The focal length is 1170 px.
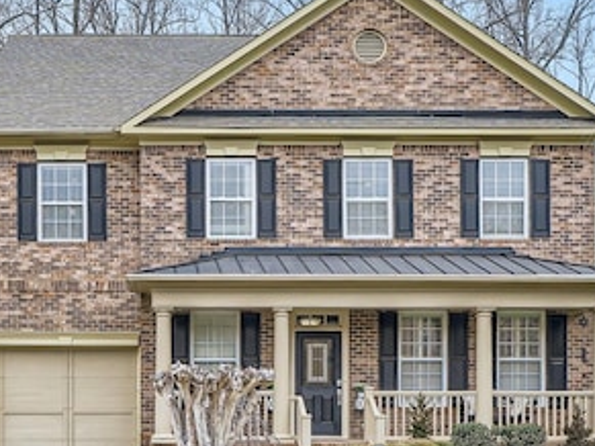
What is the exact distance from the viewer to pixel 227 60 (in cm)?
1966

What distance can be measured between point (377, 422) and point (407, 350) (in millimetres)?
2612

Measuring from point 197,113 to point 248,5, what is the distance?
14543mm

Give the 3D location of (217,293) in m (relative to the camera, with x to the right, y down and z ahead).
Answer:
(-1.24, 1.10, 18.07)

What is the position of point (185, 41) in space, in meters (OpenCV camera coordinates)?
(-2.32, -3.74, 24.02)

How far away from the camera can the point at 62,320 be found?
65.4 feet

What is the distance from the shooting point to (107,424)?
2036 centimetres

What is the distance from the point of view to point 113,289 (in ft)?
65.8

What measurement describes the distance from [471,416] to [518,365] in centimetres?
159

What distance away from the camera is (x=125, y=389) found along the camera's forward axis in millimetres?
20360

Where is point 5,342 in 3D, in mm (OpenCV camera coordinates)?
(-5050, 2074, 19760)

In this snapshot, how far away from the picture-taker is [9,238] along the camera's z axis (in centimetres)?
1982

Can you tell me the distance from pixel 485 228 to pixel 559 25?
1350 cm

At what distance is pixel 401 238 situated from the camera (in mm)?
20033

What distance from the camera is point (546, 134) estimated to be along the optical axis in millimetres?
20176

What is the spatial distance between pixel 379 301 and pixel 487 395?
2.15 metres

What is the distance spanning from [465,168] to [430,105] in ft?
4.05

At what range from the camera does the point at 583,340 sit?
20.0m
